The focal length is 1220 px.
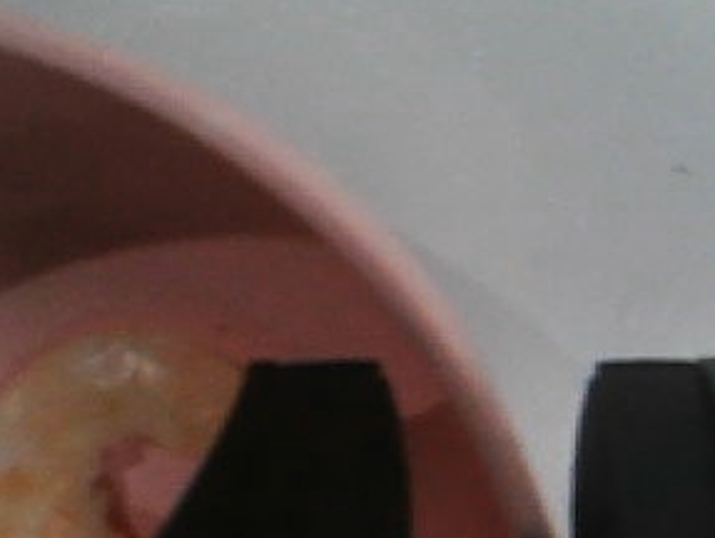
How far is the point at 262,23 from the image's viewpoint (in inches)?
6.41

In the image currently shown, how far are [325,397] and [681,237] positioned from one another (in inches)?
2.96

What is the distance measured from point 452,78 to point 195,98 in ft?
0.114

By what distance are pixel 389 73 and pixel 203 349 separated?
0.043 metres

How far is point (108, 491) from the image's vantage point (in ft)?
0.547

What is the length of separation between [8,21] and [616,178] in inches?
3.25

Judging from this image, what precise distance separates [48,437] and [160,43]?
0.053 meters

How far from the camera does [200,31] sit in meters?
0.164

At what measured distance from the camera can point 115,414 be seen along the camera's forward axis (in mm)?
165

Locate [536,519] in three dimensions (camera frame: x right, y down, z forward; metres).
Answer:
(0.018, 0.025, 0.128)

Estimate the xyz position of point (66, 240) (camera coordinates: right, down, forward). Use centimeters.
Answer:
(-3.7, -0.4, 16.1)

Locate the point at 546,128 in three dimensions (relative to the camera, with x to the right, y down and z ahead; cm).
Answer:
(2.5, -1.8, 16.0)

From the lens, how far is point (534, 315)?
16.6cm

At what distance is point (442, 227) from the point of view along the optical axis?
0.165 meters

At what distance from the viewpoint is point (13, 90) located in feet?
0.475

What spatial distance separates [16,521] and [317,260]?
0.052m

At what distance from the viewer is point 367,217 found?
6.37 inches

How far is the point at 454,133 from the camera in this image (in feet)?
0.532
